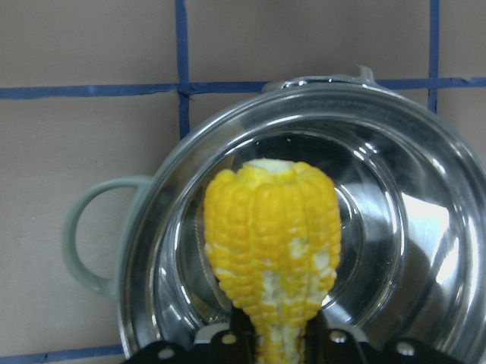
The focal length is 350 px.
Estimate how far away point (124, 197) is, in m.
0.316
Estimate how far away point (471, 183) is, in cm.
22.3
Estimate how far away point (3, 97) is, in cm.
29.2
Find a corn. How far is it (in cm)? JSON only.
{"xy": [272, 223], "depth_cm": 12.1}
